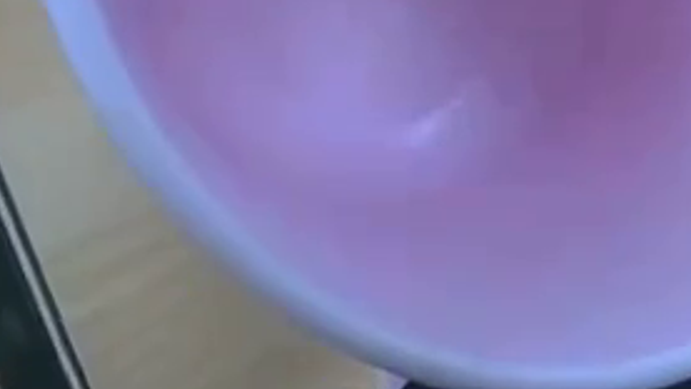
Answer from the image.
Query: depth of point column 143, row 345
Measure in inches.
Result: Close to 7.4 inches.
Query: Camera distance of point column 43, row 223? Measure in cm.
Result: Point column 43, row 223 sits about 19.2 centimetres away.
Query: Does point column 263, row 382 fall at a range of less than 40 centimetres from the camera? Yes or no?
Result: yes
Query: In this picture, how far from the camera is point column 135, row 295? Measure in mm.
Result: Estimated at 189 millimetres.
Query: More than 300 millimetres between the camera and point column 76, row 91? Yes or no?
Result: no
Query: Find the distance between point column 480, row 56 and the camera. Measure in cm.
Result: The camera is 14.7 centimetres from point column 480, row 56.
